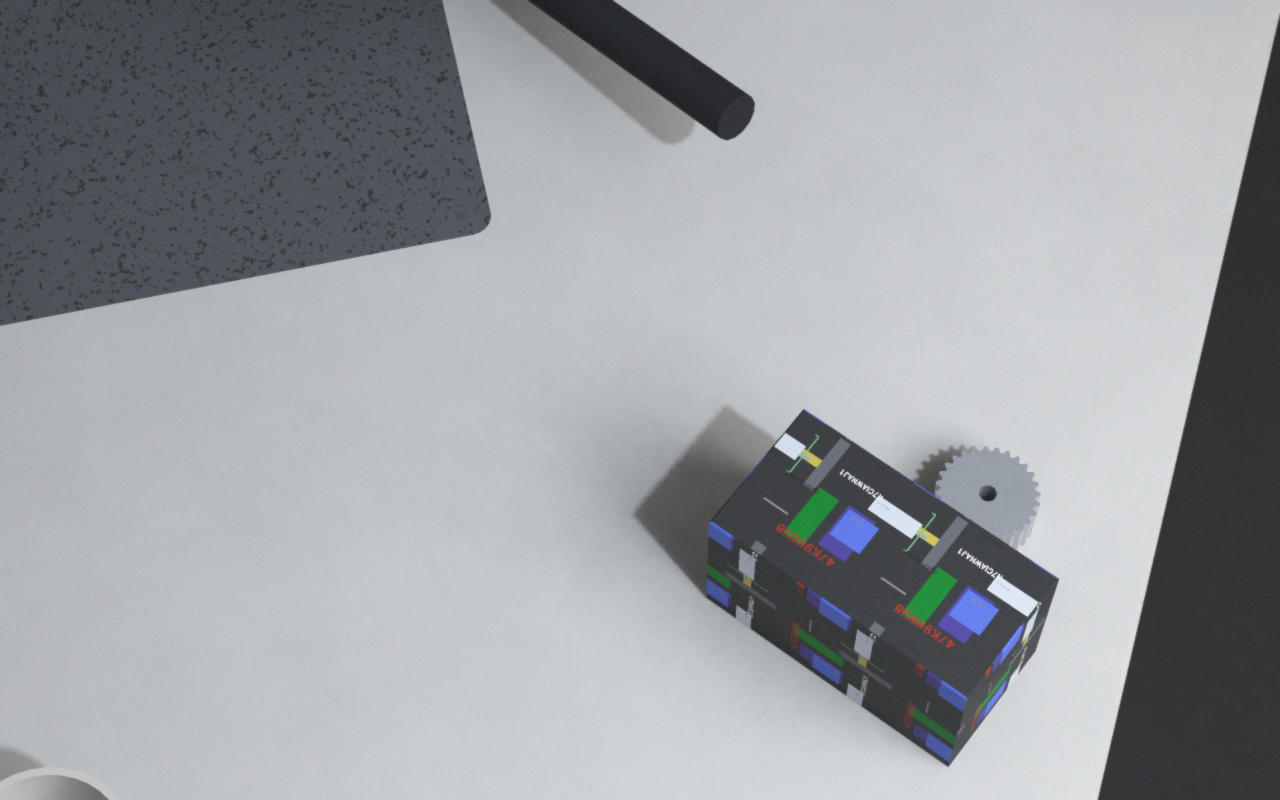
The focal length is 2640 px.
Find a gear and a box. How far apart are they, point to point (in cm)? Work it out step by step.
Gear: at (992, 493), depth ≈ 109.1 cm
Box: at (877, 586), depth ≈ 100.8 cm
Gap in the image plane ≈ 6.4 cm
Depth gap = 109.1 - 100.8 = 8.3 cm
Straight-line distance = √(gap in the image plane² + depth gap²) = √(6.4² + 8.3²) = 10.5 cm
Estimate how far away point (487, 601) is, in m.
1.09
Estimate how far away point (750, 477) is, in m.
1.03
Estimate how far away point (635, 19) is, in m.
1.15
